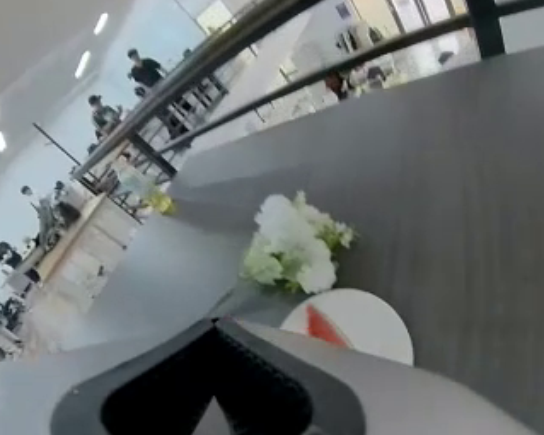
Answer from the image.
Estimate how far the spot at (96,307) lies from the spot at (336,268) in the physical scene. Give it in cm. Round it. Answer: Around 65 centimetres, point to point.
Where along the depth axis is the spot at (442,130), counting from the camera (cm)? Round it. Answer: 34 centimetres from the camera.
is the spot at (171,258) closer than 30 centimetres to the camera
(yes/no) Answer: No.
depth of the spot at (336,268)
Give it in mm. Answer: It's roughly 328 millimetres from the lens.
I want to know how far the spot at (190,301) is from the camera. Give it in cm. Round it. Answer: About 44 centimetres from the camera.
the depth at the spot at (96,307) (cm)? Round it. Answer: The depth is 60 centimetres.
